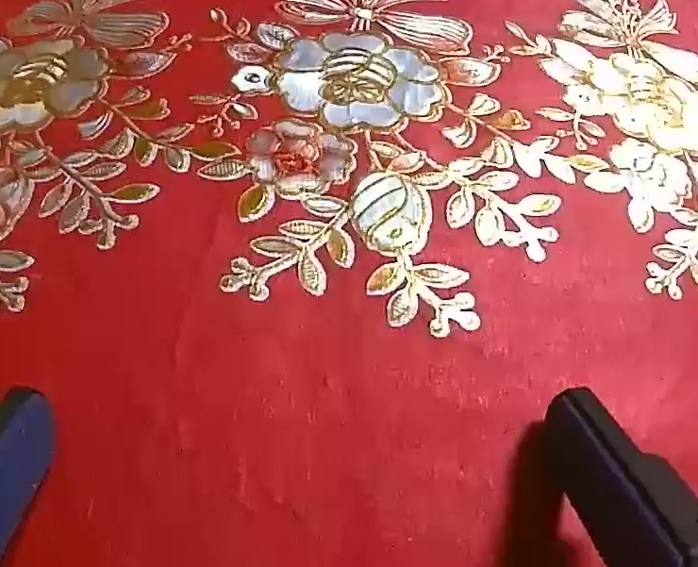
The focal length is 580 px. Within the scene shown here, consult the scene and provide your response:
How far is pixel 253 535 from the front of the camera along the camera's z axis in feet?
0.34

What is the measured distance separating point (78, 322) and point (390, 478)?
0.08 metres

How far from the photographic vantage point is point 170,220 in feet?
0.45

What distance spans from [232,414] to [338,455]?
2.3 centimetres

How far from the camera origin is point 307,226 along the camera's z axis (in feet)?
0.46

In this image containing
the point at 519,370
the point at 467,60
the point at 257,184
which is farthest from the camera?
the point at 467,60

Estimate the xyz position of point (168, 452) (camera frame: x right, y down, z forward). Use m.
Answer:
(-0.036, 0.035, 0.109)

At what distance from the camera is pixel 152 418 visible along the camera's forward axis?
0.11 metres

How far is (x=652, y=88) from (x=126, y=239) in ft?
0.59

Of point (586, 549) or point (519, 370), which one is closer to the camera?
point (586, 549)

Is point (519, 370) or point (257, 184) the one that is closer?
point (519, 370)

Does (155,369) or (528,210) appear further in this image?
(528,210)

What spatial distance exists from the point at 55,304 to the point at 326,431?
0.07 m

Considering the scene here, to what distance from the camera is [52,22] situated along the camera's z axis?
7.02 inches

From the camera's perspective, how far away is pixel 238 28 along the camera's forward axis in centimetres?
17.8

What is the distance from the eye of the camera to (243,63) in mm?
169

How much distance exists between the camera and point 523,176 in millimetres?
153

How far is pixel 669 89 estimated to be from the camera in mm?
181

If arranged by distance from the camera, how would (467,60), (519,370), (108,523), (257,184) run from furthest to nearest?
1. (467,60)
2. (257,184)
3. (519,370)
4. (108,523)

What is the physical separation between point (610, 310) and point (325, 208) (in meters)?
0.07

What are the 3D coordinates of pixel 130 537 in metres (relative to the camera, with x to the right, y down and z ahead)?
(-0.041, 0.050, 0.100)

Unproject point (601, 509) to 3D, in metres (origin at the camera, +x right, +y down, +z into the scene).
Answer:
(0.044, 0.039, 0.088)

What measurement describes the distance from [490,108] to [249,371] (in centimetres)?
10.6
